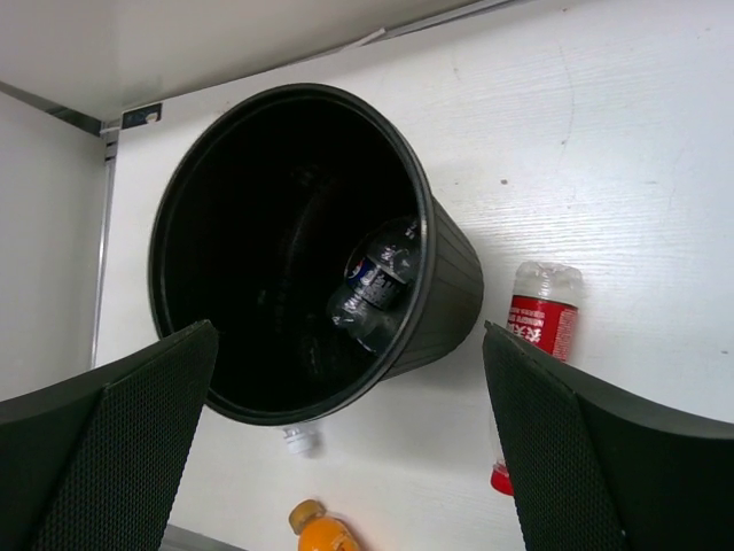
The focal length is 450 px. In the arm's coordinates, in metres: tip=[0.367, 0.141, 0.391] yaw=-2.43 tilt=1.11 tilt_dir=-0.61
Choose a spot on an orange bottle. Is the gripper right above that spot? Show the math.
Orange bottle: pixel (322, 533)
Spot straight below the gripper: (522, 349)
Gap right in the image ~ -0.220 m
Gap up in the image ~ -0.206 m
Image right, in the arm's axes = (cos(yaw), sin(yaw)) = (cos(-2.43), sin(-2.43)) = (-0.757, -0.653)
Image up, in the arm's axes = (-sin(yaw), cos(yaw)) = (0.653, -0.757)
Move = gap right * image right + gap up * image up = -0.220 * (-0.757, -0.653) + (-0.206) * (0.653, -0.757) = (0.032, 0.300) m
Goal = tip + move = (0.367, 0.141) + (0.032, 0.300) = (0.399, 0.441) m
Length of the move = sqrt(0.032**2 + 0.300**2) = 0.302 m
Lined up (within 0.02 m)? 0.302 >= 0.02, so no
